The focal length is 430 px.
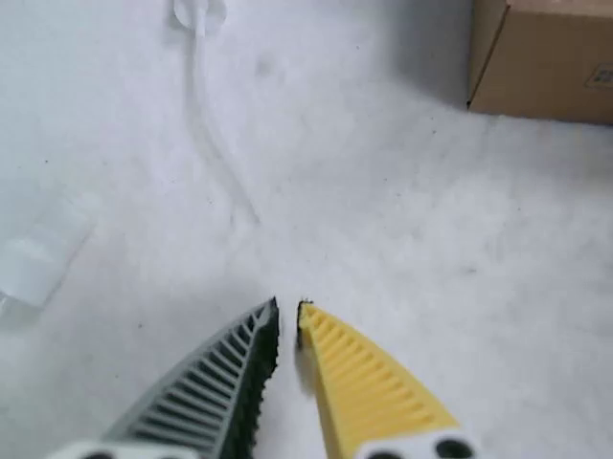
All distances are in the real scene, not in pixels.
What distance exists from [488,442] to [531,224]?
9.4 centimetres

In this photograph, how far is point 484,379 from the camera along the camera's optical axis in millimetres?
176

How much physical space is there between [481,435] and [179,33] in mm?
242

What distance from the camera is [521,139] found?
208 mm

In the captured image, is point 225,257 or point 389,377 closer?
point 389,377

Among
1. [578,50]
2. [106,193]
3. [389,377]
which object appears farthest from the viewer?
[106,193]

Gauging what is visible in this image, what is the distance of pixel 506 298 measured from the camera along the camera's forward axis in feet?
0.608

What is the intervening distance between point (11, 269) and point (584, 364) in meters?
0.246

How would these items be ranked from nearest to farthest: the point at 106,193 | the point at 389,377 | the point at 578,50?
the point at 389,377 < the point at 578,50 < the point at 106,193

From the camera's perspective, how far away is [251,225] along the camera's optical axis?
20.3 cm

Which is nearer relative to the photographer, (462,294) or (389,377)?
(389,377)

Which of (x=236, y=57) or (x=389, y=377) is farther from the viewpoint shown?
(x=236, y=57)

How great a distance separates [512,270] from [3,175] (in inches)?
9.63

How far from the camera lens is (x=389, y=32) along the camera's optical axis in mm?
227

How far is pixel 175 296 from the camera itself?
19.5 cm

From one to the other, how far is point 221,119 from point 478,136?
12.7cm

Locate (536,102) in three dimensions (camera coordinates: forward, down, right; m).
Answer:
(0.193, -0.057, 0.102)

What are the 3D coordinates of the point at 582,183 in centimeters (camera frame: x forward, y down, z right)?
(20.0, -2.2, 12.7)

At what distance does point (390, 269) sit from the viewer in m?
0.192

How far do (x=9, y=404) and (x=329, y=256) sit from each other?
0.153 m

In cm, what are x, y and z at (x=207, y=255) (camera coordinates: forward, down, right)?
(20.0, 1.2, -4.6)

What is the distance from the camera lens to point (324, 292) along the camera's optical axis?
19.1 centimetres

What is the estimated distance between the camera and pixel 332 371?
103 millimetres
